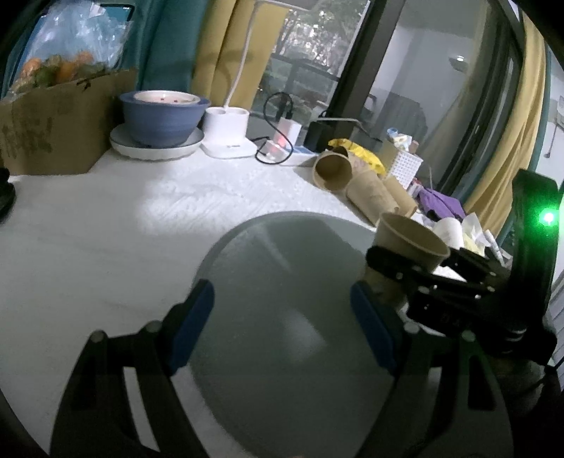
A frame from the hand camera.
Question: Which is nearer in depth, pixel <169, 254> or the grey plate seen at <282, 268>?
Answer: pixel <169, 254>

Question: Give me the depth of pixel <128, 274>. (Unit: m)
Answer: 0.142 m

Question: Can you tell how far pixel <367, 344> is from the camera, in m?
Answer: 0.163 m

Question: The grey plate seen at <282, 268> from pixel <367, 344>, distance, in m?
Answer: 0.110 m

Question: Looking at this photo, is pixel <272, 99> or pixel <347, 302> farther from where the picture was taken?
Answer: pixel <272, 99>

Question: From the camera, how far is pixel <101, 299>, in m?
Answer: 0.114 m

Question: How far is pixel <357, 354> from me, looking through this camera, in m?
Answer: 0.152 m

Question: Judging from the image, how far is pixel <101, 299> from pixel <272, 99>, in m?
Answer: 0.583 m

